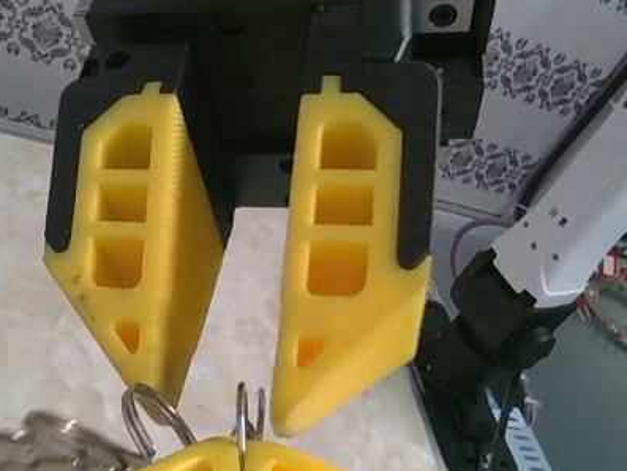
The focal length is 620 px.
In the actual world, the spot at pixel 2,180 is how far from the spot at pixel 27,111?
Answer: 16.7 cm.
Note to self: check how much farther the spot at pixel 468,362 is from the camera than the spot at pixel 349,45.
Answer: 43.6 cm.
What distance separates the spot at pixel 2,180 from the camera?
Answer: 53.7 cm.
